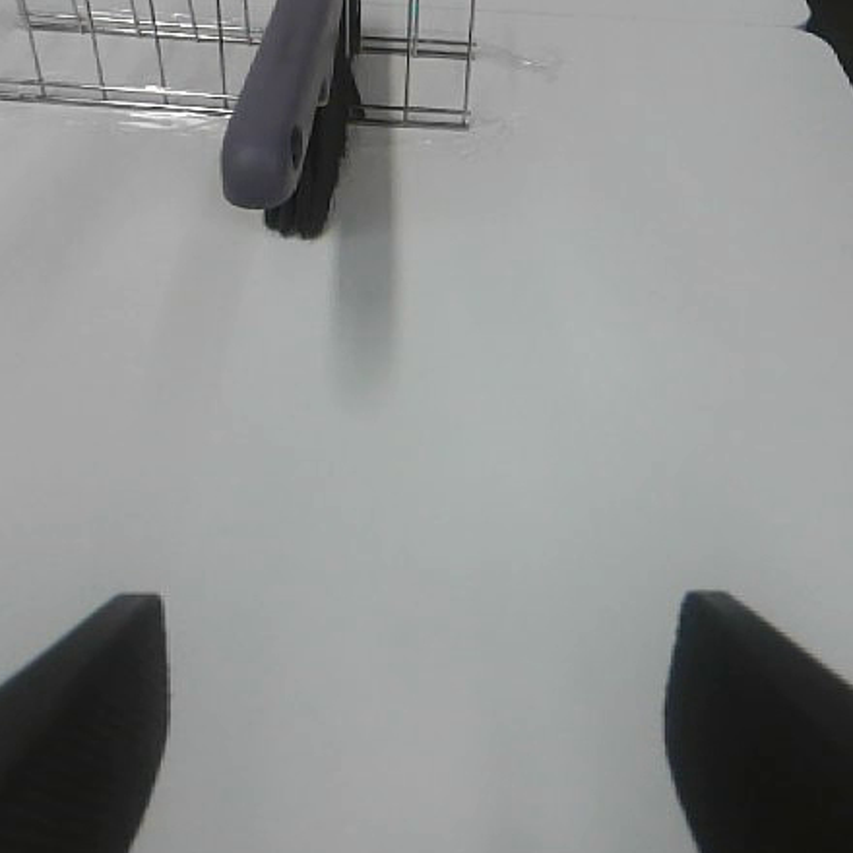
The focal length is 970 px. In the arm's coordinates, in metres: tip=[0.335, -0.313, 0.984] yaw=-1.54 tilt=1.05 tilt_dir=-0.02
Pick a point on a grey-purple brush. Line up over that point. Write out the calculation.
Grey-purple brush: pixel (285, 107)
Where the gripper would land: below the picture
Offset right in the picture ≈ -0.036 m
Offset up in the picture ≈ 0.270 m
Picture right, in the arm's axes = (cos(yaw), sin(yaw)) = (cos(-1.54), sin(-1.54)) = (0.031, -1.000)
Picture up, in the arm's axes = (-sin(yaw), cos(yaw)) = (1.000, 0.031)
Move = offset right · picture right + offset up · picture up = -0.036 · (0.031, -1.000) + 0.270 · (1.000, 0.031) = (0.269, 0.044) m
New position = tip + move = (0.335, -0.313) + (0.269, 0.044) = (0.604, -0.269) m
Distance to move = √(0.269² + 0.044²) = 0.273 m
Lined up before moving (within 0.02 m)? 0.273 ≥ 0.02, so no
